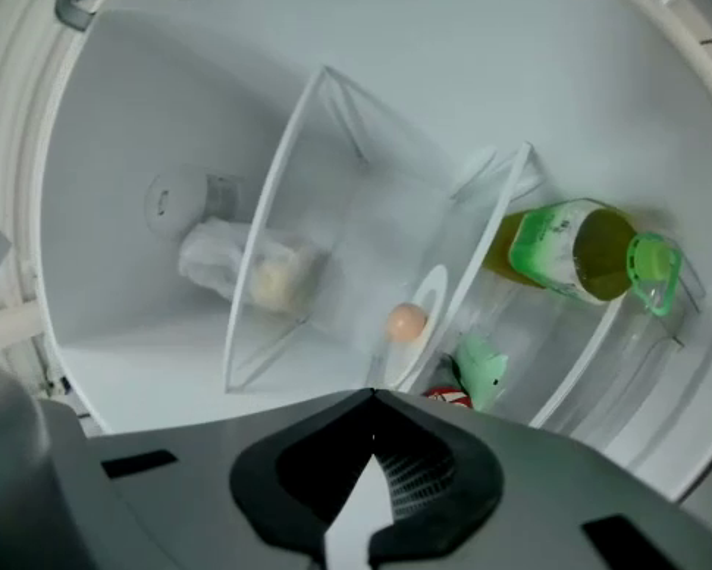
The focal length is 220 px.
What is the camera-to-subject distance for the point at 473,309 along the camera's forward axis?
427 mm

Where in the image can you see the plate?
[433, 297]

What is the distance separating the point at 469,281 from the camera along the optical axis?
17.6 cm

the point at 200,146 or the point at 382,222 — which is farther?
the point at 382,222

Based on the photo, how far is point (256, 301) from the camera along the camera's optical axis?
0.364m

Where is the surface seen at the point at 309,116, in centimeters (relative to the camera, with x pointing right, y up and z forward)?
(-7.9, 26.4, 30.1)

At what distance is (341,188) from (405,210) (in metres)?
0.146

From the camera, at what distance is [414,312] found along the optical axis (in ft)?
0.735

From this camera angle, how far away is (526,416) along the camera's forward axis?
348 mm

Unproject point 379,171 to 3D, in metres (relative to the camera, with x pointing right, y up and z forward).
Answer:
(0.045, 0.237, 0.431)

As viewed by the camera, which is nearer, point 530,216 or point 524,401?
point 530,216

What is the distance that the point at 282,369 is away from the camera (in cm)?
37.1

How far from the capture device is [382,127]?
251mm

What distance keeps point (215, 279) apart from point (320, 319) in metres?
0.257

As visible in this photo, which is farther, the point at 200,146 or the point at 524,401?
the point at 524,401

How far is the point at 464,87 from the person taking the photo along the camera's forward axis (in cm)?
12.3

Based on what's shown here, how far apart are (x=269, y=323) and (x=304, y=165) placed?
35.0 centimetres

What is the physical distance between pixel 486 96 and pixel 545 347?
496 mm
